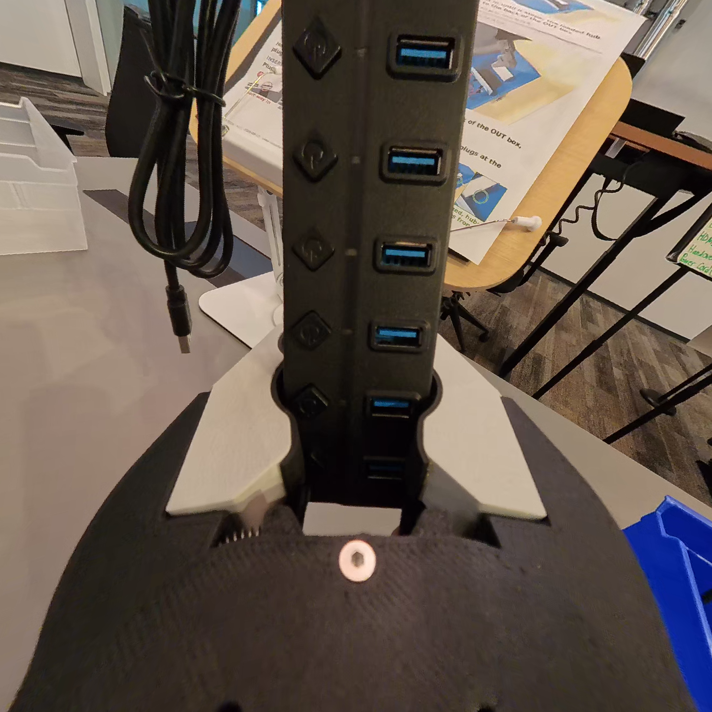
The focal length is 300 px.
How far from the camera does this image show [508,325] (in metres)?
2.439

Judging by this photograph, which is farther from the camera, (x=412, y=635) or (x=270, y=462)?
(x=270, y=462)

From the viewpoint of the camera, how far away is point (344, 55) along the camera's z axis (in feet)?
0.226

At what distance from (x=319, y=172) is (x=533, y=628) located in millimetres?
97

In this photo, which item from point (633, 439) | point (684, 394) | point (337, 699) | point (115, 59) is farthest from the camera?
point (115, 59)

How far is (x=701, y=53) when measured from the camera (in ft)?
8.327

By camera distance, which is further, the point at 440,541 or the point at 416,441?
the point at 416,441

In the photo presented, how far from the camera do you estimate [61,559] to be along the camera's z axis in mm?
170

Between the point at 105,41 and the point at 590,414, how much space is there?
6125 millimetres

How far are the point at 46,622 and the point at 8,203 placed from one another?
1.397 ft

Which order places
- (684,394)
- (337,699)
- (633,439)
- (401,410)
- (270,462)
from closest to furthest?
(337,699) → (270,462) → (401,410) → (684,394) → (633,439)

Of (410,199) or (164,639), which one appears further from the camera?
(410,199)

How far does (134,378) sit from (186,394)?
0.046 metres

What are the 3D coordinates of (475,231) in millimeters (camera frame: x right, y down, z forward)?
(88, -92, 221)

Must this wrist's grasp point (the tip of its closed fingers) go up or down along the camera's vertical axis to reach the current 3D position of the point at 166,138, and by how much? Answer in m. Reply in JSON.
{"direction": "up", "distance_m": 0.058}

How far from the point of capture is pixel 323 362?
88mm

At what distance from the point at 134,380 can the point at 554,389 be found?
2280 mm

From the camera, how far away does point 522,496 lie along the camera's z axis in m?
0.064

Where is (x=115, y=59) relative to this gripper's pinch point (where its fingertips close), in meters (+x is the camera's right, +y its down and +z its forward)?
(-2.873, -3.537, 3.422)

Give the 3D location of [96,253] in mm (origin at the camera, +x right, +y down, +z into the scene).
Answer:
(-316, -125, 364)

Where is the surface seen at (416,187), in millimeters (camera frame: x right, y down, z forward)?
(15, -43, 76)

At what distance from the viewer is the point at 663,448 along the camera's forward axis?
185.9 cm

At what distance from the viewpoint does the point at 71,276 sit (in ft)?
1.069

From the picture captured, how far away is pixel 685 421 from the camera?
2.182 metres

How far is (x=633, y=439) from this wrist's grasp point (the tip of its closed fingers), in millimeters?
2444

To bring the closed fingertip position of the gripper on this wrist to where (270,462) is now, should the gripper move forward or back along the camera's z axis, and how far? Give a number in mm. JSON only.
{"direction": "back", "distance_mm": 83}

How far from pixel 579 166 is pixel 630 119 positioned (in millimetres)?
1226
